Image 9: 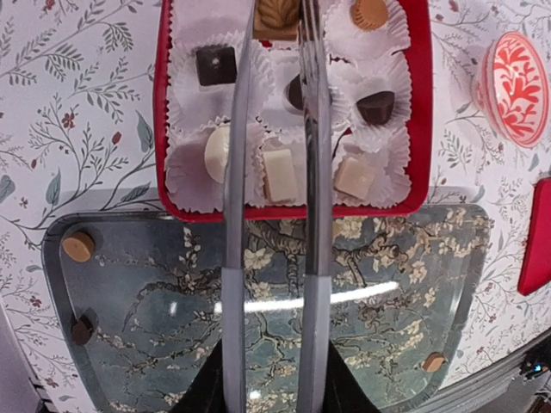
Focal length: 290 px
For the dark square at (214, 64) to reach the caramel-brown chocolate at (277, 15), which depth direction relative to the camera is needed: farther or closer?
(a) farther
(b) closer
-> (b) closer
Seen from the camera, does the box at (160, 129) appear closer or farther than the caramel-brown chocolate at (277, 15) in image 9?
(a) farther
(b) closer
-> (a) farther
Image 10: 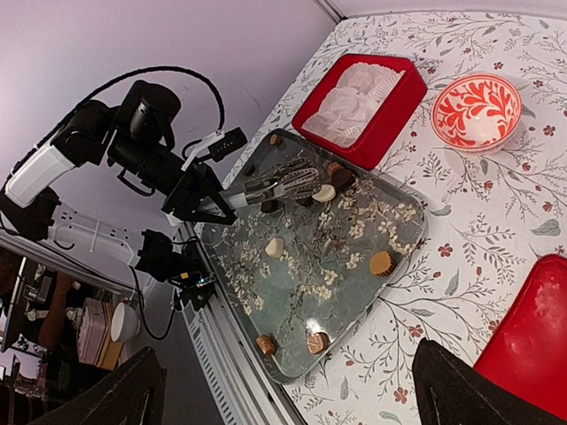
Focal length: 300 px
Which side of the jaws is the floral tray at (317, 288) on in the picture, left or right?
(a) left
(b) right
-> (b) right
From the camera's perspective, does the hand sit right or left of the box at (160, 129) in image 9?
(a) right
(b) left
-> (a) right
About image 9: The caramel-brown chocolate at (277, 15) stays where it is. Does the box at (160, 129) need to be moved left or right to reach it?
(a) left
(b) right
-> (b) right
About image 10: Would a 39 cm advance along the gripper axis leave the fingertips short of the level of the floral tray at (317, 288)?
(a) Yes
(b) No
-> (b) No
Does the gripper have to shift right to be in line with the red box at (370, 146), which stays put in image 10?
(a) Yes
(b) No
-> (a) Yes
